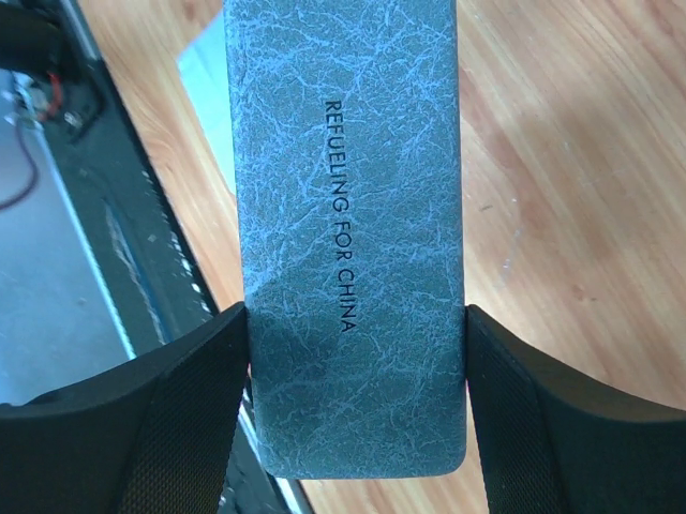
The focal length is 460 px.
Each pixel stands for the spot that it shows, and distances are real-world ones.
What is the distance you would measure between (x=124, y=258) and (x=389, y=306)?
0.41 meters

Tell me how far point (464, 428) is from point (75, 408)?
0.10 metres

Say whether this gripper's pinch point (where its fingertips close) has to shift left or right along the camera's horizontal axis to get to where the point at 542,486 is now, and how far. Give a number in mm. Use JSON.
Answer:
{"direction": "right", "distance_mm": 27}

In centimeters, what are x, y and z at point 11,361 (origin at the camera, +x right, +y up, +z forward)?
(-42.4, -13.4, 62.1)

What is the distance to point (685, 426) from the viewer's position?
0.132 ft

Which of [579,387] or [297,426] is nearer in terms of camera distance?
[579,387]

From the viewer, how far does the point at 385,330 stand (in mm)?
131

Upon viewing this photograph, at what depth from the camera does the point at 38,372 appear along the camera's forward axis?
0.58 m

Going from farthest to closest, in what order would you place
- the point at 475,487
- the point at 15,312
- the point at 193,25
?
the point at 15,312 → the point at 193,25 → the point at 475,487

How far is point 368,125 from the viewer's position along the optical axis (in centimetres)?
12.6

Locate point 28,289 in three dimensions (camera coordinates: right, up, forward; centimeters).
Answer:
(-37.5, -3.9, 57.8)

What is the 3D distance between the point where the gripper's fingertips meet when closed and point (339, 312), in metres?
0.02

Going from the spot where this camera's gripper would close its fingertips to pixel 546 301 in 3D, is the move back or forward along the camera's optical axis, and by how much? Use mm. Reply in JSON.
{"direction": "forward", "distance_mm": 111}

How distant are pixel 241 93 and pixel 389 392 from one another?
0.09m

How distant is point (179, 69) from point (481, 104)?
0.27 m

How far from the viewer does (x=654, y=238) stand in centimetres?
22.7

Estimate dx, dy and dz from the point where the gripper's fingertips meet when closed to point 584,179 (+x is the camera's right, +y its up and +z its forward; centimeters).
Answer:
(12.8, 6.1, 9.4)

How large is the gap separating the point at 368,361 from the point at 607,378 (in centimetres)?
18.5

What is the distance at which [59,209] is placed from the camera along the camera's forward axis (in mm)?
524

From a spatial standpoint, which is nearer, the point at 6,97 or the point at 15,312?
the point at 6,97

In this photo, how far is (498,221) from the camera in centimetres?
27.1

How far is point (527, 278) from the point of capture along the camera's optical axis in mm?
265

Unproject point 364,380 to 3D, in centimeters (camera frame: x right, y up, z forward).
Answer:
(0.7, -3.5, 13.2)

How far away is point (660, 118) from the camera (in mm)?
221

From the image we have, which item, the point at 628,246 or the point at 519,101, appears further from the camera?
the point at 519,101

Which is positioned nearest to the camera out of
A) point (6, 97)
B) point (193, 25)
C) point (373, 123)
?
point (373, 123)
